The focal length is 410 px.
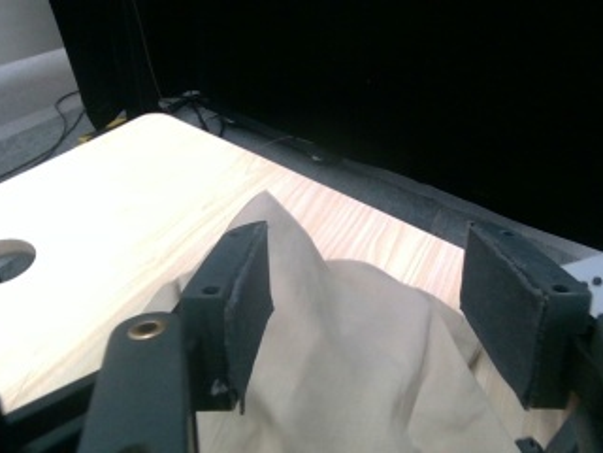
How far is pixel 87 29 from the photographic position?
1.246m

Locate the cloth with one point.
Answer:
[353, 359]

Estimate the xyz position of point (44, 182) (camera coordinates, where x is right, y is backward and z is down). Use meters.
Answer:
(-0.249, -0.411, -0.043)

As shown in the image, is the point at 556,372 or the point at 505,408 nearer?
the point at 556,372

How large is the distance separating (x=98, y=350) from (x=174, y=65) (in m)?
1.491

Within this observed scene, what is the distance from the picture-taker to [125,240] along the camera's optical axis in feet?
1.209

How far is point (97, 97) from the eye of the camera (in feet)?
4.598

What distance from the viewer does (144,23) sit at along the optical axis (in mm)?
1366

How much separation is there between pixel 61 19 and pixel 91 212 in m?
1.096

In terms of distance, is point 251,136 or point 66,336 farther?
point 251,136

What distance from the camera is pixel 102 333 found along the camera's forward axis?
30.3 cm

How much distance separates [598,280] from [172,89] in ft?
5.437

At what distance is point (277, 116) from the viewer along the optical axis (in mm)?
1528

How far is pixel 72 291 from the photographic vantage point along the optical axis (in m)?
0.326

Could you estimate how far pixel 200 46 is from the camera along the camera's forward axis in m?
1.556

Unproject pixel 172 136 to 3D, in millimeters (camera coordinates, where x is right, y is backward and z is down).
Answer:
(-150, -489, -105)

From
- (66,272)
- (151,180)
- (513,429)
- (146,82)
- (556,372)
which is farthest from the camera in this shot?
(146,82)

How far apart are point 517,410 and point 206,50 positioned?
1577 mm
